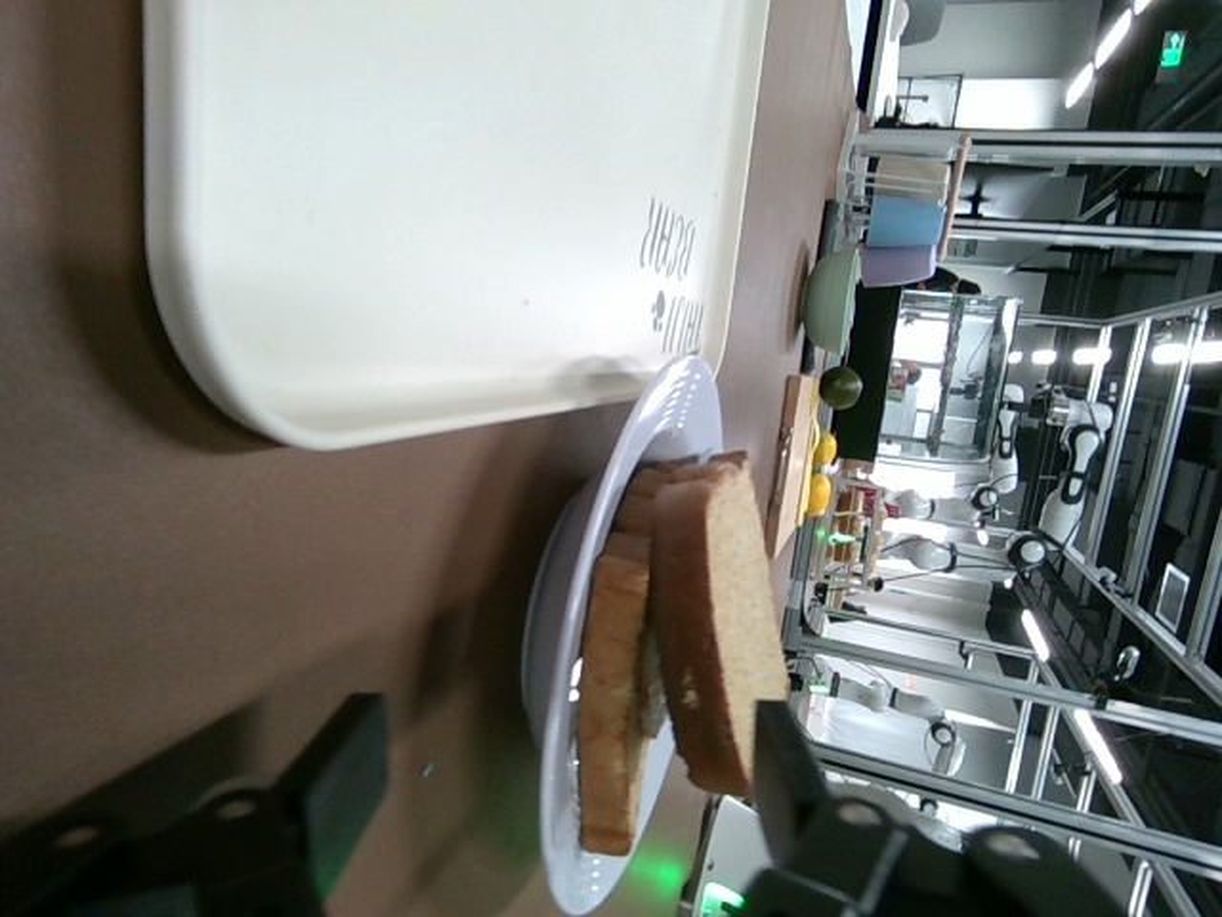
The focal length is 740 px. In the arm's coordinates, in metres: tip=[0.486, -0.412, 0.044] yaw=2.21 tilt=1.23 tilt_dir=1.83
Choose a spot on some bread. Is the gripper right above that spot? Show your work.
Bread: at (711, 591)
Spot straight below the gripper: (381, 693)
Offset right in the image: about 0.072 m
Offset up in the image: about -0.002 m
Image right, in the arm's axes = (cos(yaw), sin(yaw)) = (cos(2.21), sin(2.21)) = (-0.597, 0.803)
Image up, in the arm's axes = (-sin(yaw), cos(yaw)) = (-0.803, -0.597)
Move = offset right * image right + offset up * image up = 0.072 * (-0.597, 0.803) + (-0.002) * (-0.803, -0.597) = (-0.041, 0.059) m
Target = tip + move = (0.486, -0.412) + (-0.041, 0.059) = (0.445, -0.353) m
Distance to move = sqrt((-0.041)^2 + 0.059^2) = 0.072 m
Lined up (within 0.02 m)? 0.072 >= 0.02, so no
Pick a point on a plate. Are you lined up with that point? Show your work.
Plate: at (676, 434)
Spot straight below the gripper: (381, 693)
Offset right in the image: about 0.166 m
Offset up in the image: about 0.007 m
Image right, in the arm's axes = (cos(yaw), sin(yaw)) = (cos(2.21), sin(2.21)) = (-0.597, 0.803)
Image up, in the arm's axes = (-sin(yaw), cos(yaw)) = (-0.803, -0.597)
Move = offset right * image right + offset up * image up = 0.166 * (-0.597, 0.803) + 0.007 * (-0.803, -0.597) = (-0.105, 0.129) m
Target = tip + move = (0.486, -0.412) + (-0.105, 0.129) = (0.381, -0.283) m
Distance to move = sqrt((-0.105)^2 + 0.129^2) = 0.166 m
Lined up (within 0.02 m)? 0.166 >= 0.02, so no
